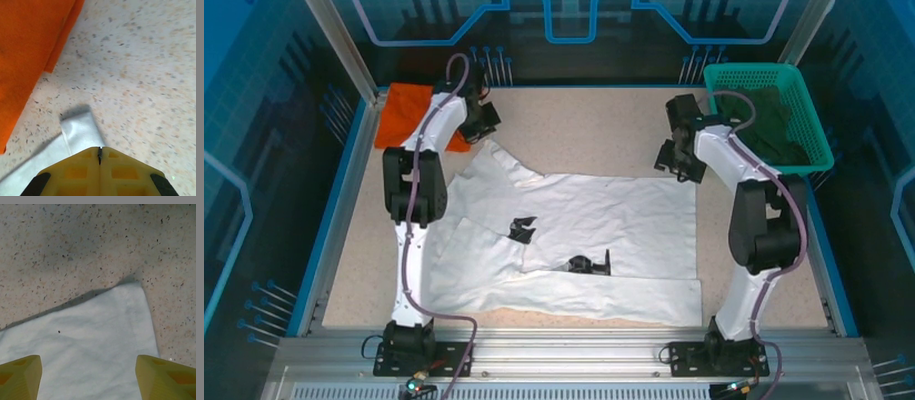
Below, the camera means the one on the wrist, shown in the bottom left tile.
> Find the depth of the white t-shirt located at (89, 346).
Close to 16.8 cm.
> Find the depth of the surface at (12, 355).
Close to 16.7 cm.
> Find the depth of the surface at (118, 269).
Close to 16.0 cm.
